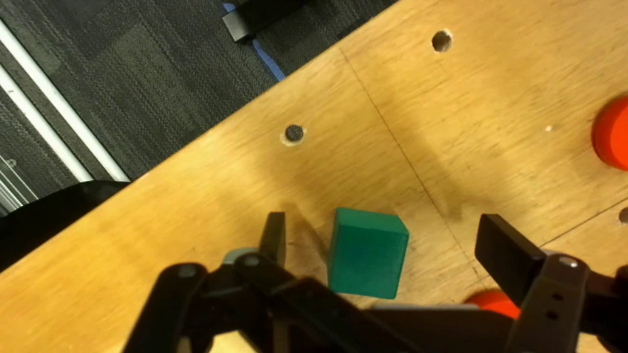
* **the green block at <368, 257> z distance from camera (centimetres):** 16.2
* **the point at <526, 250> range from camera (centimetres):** 12.6
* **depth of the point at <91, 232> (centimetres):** 18.4
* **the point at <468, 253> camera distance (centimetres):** 18.7
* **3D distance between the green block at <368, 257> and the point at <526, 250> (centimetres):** 6.2
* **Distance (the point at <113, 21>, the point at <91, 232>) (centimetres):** 101.6
